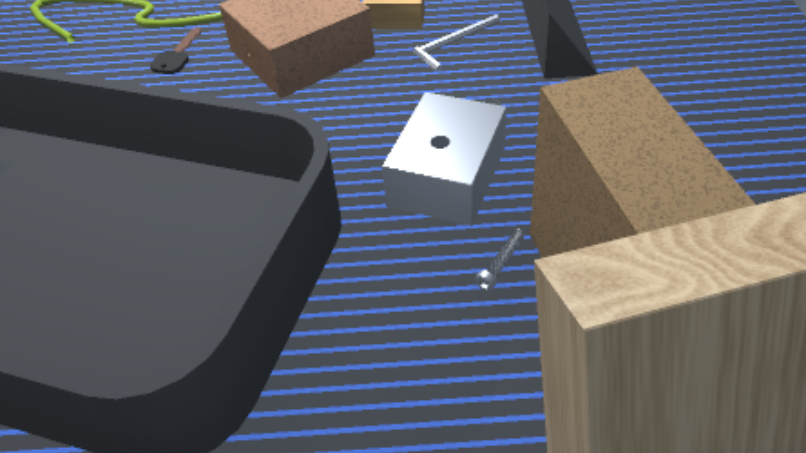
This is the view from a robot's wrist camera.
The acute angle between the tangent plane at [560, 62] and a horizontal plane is 90 deg.
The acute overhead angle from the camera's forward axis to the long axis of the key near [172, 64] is 21 deg.
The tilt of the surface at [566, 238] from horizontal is 90 deg.
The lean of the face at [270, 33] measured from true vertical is 89 deg.
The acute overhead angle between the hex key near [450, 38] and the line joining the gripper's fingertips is 34 deg.
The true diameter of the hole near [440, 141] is 1.0cm.
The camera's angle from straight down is 43 deg.
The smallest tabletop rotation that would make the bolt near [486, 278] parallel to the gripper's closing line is 57 deg.
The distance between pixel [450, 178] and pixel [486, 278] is 5.0cm.
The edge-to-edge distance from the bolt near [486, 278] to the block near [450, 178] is 2.1cm.
